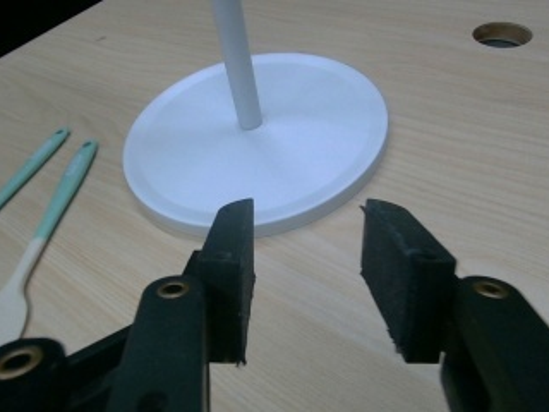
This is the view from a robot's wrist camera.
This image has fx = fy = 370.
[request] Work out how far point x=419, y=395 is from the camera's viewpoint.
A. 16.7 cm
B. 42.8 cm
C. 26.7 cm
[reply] A.
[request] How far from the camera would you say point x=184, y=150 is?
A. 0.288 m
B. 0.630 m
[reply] A.
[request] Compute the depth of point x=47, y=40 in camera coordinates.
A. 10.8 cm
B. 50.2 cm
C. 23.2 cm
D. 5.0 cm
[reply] B.
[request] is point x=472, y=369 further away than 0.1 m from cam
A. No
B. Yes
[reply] A.
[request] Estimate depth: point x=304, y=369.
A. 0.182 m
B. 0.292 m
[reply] A.
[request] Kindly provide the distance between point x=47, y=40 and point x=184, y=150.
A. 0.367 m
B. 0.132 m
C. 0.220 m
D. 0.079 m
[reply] A.
